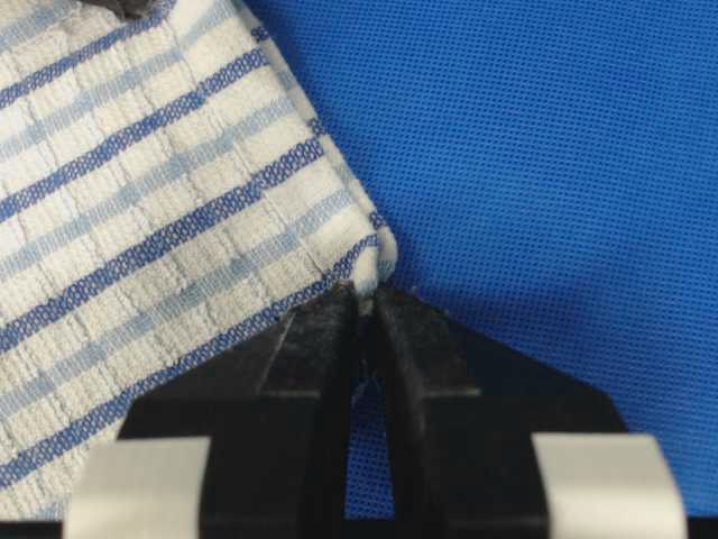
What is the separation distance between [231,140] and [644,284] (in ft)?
0.329

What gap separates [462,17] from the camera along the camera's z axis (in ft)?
0.565

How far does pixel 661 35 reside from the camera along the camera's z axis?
17.1 cm

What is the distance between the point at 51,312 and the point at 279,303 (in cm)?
5.2

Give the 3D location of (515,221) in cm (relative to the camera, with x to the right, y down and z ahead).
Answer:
(3.6, -1.3, 16.5)

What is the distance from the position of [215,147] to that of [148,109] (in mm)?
18

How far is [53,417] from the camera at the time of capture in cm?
16.5

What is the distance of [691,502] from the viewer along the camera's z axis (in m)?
0.157

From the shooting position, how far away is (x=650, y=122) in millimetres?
168

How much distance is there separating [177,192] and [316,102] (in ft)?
0.130

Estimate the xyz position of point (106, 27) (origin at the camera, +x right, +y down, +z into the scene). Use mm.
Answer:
(-60, -61, 175)

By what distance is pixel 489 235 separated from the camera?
165mm

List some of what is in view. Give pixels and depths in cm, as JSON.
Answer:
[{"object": "towel", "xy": [147, 191], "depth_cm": 17.0}]

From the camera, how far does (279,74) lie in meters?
0.177

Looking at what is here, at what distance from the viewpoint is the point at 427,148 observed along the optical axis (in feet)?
0.551
